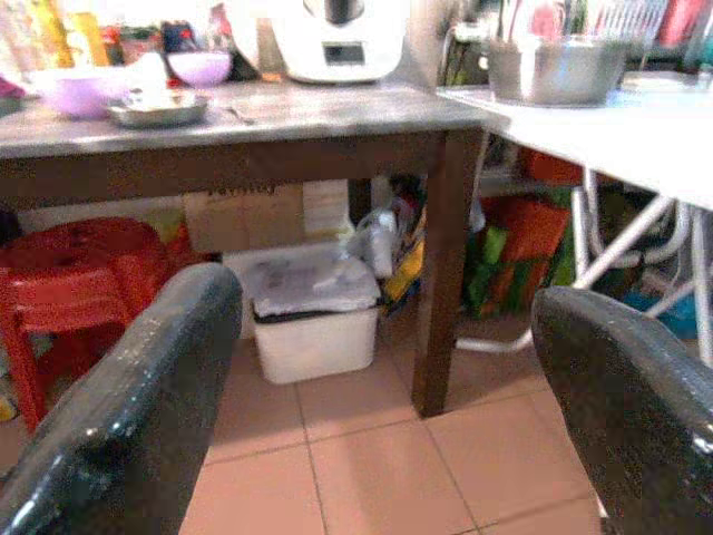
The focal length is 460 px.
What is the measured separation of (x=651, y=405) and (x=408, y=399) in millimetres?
1165

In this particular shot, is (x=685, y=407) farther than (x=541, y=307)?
No

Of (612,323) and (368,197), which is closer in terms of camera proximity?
(612,323)

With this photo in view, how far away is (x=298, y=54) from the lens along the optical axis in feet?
3.29

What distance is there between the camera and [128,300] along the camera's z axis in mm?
885

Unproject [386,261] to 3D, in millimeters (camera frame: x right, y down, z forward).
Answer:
(64, -15, 1219)

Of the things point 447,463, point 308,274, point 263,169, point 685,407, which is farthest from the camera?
point 308,274

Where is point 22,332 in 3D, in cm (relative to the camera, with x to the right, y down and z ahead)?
(-65.0, 12.6, 86.0)

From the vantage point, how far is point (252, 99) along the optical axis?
2.904ft

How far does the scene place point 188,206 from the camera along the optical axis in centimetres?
116.8

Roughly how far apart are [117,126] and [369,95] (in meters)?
0.47

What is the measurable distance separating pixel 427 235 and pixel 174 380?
0.86 meters

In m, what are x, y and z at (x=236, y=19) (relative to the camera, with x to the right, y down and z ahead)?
(-0.313, -0.617, 1.122)

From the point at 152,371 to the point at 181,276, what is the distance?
0.099ft

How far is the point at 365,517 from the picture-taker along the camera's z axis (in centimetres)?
90.9

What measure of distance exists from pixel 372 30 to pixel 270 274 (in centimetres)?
64.9

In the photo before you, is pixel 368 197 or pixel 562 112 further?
pixel 368 197

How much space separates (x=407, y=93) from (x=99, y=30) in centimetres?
67.3

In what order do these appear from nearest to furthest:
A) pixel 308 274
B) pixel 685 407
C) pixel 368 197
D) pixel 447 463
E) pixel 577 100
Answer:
pixel 685 407, pixel 577 100, pixel 447 463, pixel 308 274, pixel 368 197

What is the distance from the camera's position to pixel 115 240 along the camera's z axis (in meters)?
0.93

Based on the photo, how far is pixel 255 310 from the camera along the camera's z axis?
3.568ft

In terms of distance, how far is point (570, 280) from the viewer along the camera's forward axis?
1397 millimetres

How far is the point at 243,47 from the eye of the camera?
3.788 feet
